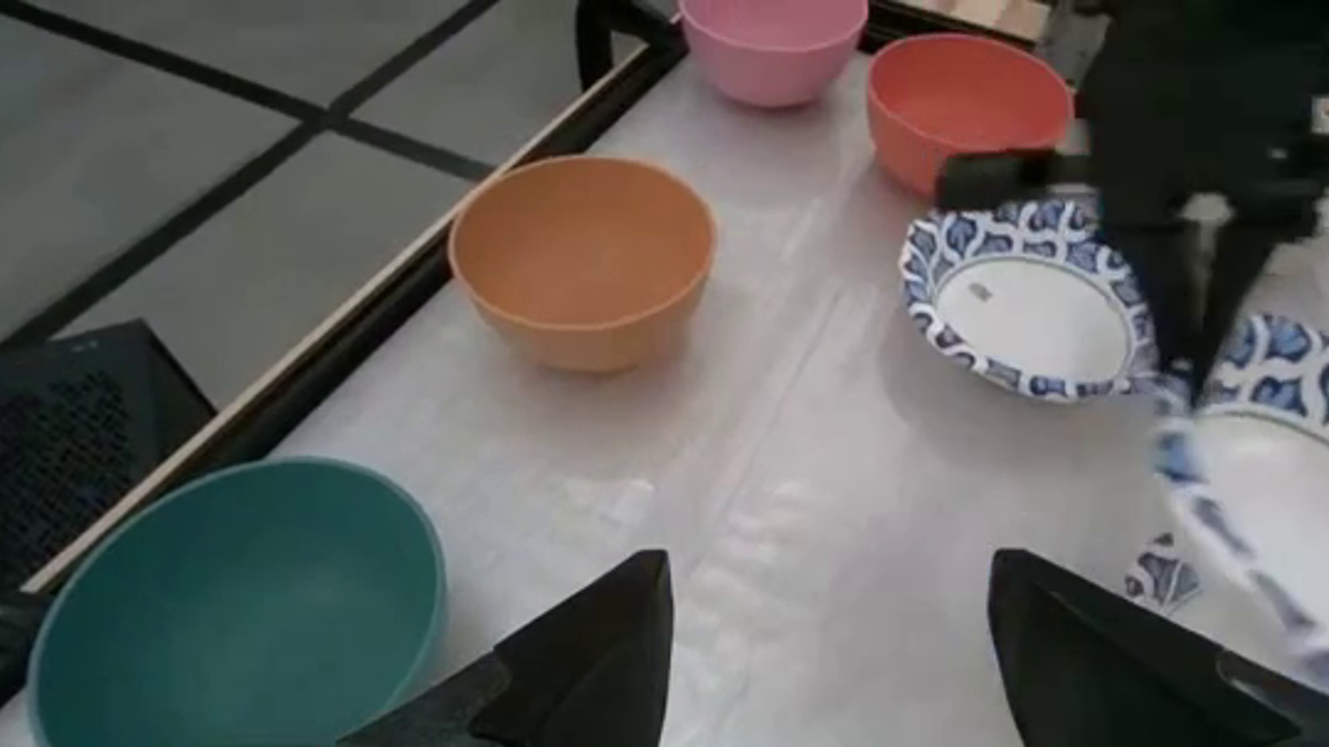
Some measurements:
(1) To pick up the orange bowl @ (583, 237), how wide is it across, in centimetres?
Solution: ~14.8 cm
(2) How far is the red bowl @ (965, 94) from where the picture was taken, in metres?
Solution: ~0.640 m
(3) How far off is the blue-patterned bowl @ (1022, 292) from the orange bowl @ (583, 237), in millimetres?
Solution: ~304 mm
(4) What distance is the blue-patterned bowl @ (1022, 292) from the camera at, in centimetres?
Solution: ~56.2 cm
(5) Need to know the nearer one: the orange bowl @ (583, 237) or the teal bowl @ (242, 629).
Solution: the teal bowl
